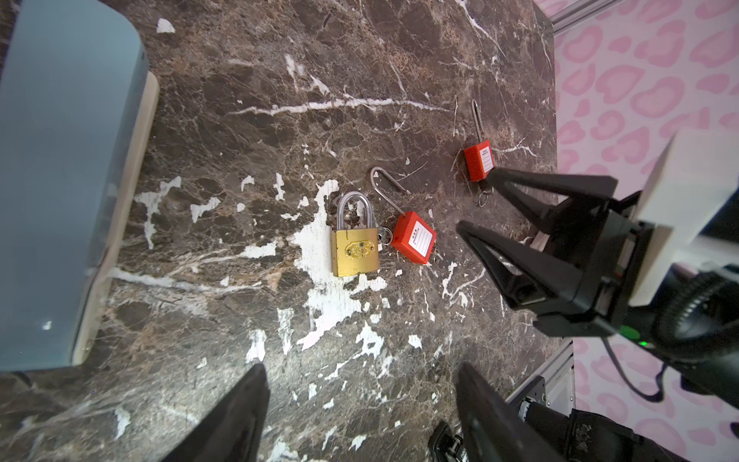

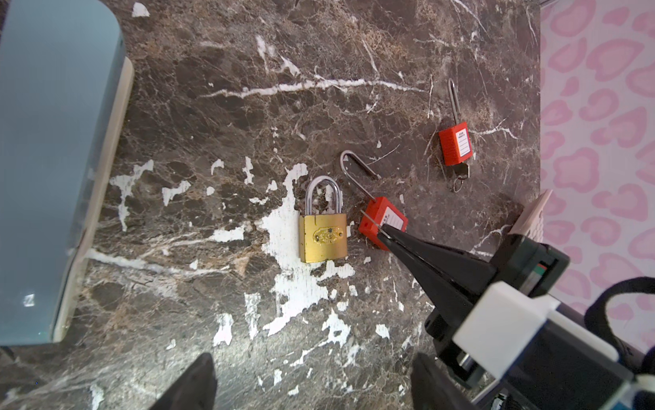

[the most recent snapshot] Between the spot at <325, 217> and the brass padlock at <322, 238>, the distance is 1.8 cm.
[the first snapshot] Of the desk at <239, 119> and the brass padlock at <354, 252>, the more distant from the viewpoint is the brass padlock.
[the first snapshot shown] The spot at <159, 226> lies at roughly 16.4 cm from the camera.
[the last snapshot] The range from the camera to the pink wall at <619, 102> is 58.8 cm.
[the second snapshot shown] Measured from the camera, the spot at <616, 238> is 58.9 cm away.
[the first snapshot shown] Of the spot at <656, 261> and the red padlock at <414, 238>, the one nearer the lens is the spot at <656, 261>.
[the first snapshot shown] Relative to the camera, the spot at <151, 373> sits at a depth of 16.1 cm.
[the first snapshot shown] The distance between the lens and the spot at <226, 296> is 18.7 cm.
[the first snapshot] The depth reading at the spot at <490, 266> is 20.5 cm.
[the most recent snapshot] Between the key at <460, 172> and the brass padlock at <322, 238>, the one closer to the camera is the brass padlock.
